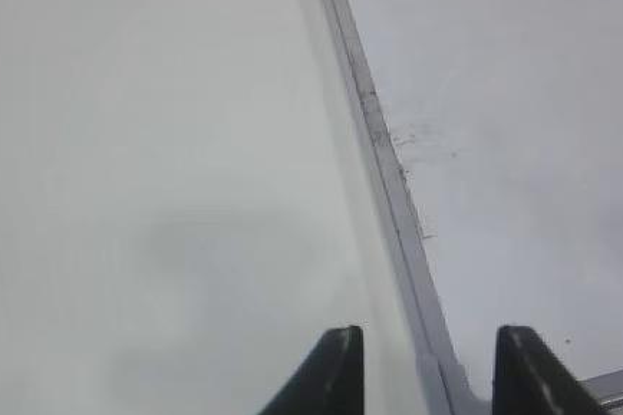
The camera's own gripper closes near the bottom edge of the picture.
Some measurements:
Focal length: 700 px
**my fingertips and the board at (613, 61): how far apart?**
~36.0 cm

